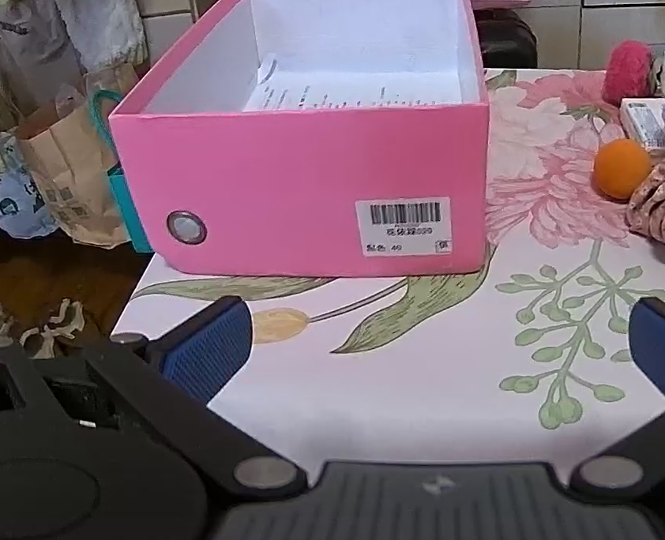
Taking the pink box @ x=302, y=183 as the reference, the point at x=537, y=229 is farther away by 2 inches.
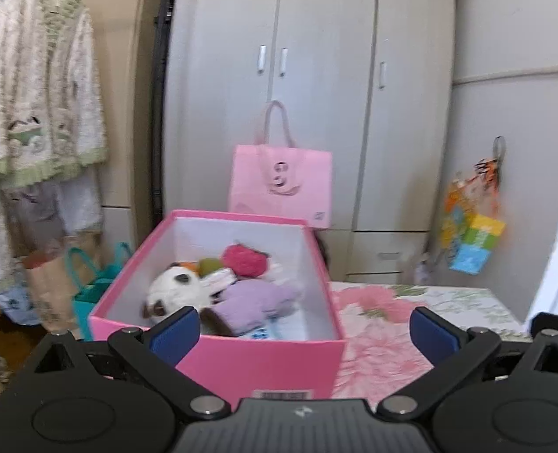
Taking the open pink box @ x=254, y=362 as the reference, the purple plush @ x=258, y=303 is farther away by 6 inches.
